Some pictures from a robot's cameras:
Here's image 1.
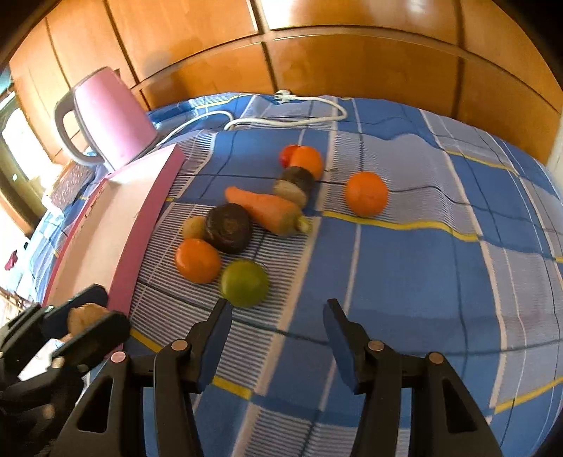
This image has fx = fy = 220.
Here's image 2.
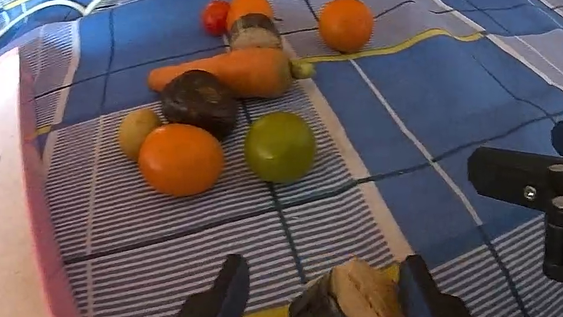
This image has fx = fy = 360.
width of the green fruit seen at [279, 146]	1.3 inches
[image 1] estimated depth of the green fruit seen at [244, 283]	5.2 inches
